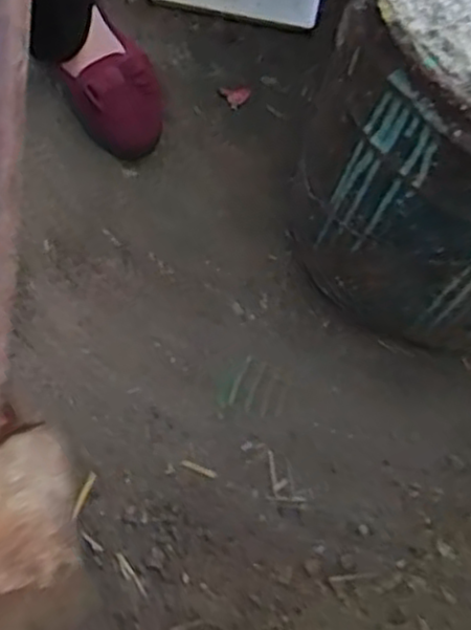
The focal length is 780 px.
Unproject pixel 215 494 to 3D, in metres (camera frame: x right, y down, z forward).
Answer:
(-0.020, 0.160, 0.725)

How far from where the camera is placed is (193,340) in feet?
2.48

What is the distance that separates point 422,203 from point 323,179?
0.12m

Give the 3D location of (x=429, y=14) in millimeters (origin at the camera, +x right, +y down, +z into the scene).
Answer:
(119, -185, 481)

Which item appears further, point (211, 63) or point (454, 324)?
point (211, 63)

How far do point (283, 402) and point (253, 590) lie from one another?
0.17 metres

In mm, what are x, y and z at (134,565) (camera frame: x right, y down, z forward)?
(-90, 217, 698)

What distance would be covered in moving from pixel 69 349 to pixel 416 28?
1.414 ft

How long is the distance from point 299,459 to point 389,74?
1.219 ft

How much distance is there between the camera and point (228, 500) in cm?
72.4

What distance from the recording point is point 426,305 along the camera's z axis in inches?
26.19

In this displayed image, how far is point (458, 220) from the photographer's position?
552mm

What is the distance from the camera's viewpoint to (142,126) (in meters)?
0.78

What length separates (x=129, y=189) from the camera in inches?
31.26

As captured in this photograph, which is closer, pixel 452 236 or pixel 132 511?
pixel 452 236

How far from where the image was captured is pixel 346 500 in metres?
0.73

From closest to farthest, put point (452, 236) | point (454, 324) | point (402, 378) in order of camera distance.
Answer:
point (452, 236), point (454, 324), point (402, 378)

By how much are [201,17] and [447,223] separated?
42.6 cm

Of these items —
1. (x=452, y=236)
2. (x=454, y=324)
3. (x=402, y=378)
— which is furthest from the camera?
(x=402, y=378)

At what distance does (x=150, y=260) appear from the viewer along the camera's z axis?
0.77 meters

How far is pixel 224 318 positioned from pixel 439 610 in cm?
30.6

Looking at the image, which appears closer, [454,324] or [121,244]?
[454,324]

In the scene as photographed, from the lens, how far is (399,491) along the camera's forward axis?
73.1 cm
